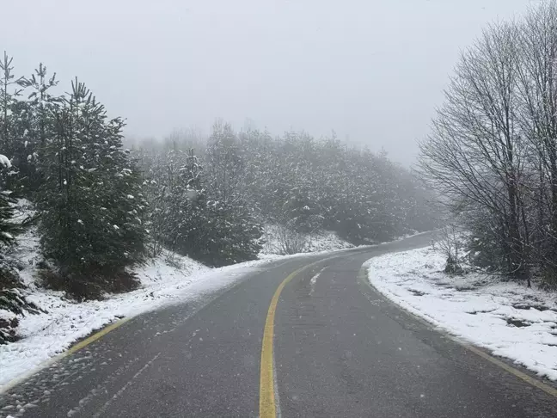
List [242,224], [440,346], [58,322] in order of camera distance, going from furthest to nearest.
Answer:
[242,224], [58,322], [440,346]

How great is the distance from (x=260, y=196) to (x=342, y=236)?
44.2ft

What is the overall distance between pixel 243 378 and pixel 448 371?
2462mm

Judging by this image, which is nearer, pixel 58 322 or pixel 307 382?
pixel 307 382

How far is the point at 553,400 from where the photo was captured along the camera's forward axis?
3.91 metres

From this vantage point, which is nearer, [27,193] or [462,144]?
[462,144]

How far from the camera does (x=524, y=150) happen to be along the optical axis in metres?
10.3

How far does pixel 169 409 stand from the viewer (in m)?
3.61

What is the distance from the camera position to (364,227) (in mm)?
60188

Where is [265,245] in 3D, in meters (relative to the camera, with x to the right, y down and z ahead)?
(-1.43, 3.91, 42.84)

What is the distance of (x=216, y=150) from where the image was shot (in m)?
47.8

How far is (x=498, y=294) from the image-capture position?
1039 centimetres

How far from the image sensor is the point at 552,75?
975 cm

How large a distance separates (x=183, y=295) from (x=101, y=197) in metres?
4.03

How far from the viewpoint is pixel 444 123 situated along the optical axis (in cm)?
1189

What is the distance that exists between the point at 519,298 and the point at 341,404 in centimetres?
799

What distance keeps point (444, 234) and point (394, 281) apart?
13.9 feet

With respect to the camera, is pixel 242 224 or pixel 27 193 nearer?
pixel 27 193

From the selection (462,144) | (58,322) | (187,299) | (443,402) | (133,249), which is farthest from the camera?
(133,249)

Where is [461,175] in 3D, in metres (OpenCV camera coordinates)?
(5.43, -1.01, 11.89)

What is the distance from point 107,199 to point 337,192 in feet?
163

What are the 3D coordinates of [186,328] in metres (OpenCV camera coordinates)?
(-1.57, 2.03, 6.81)

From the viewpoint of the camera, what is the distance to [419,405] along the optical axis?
3.77m
